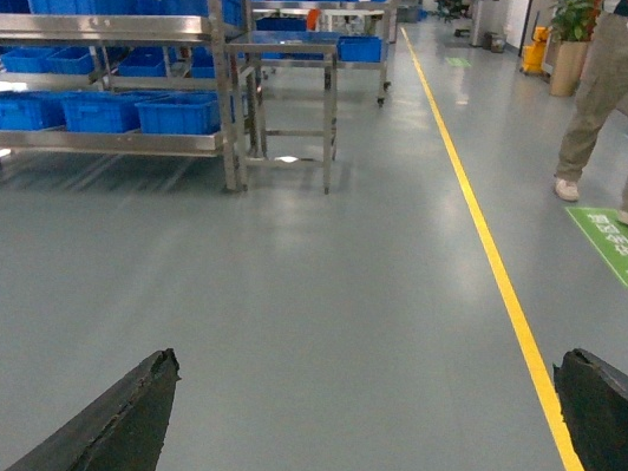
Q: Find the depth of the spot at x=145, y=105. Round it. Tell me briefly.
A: The spot at x=145, y=105 sits 2.41 m from the camera.
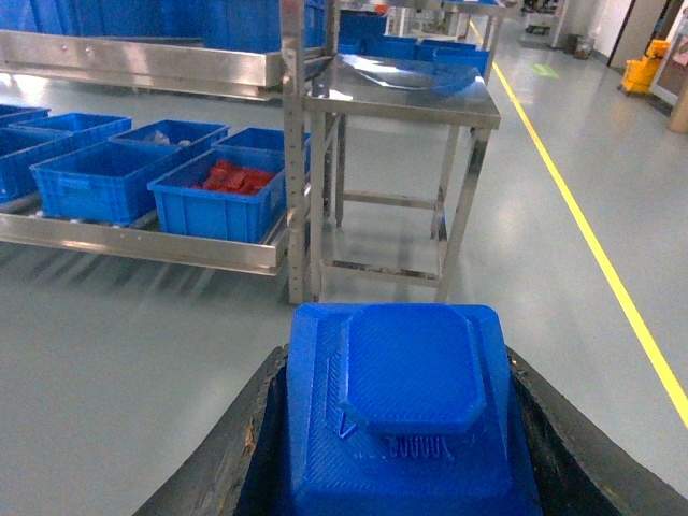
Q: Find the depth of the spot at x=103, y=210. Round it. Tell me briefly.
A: The spot at x=103, y=210 sits 1.41 m from the camera.
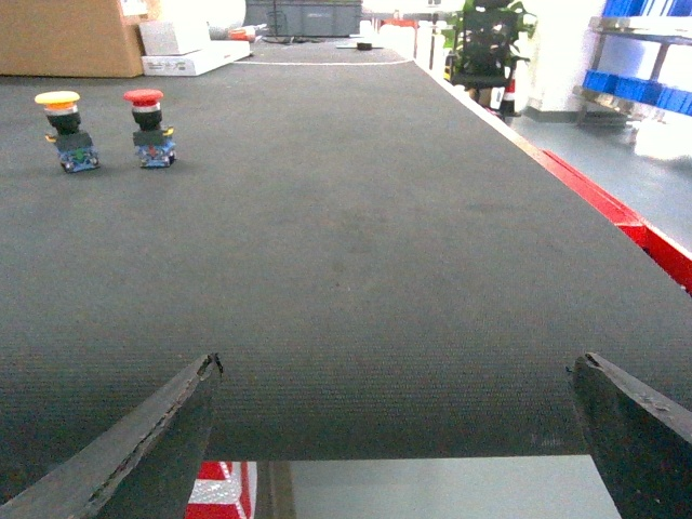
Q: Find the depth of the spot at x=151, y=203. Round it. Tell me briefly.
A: The spot at x=151, y=203 sits 0.40 m from the camera.
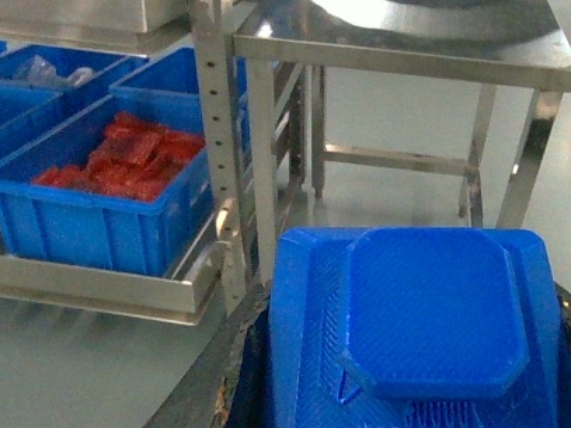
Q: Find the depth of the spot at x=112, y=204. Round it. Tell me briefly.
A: The spot at x=112, y=204 sits 1.01 m from the camera.
